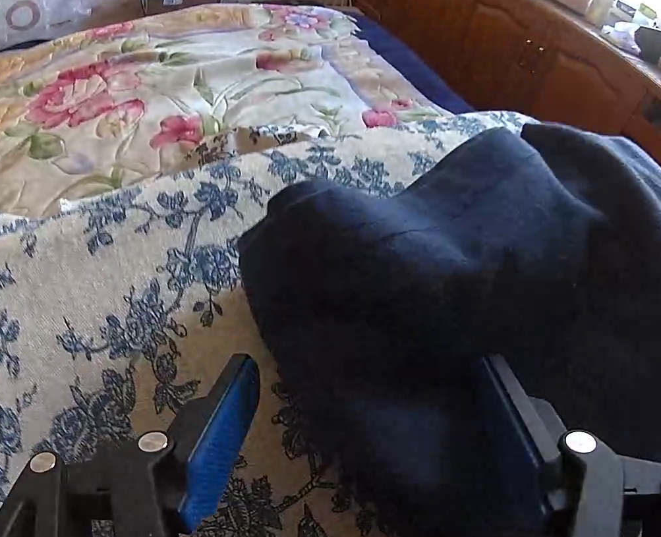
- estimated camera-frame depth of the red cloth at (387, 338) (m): Red cloth not found
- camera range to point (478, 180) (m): 0.146
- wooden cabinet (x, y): (509, 31)
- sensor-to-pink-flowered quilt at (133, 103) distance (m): 0.652
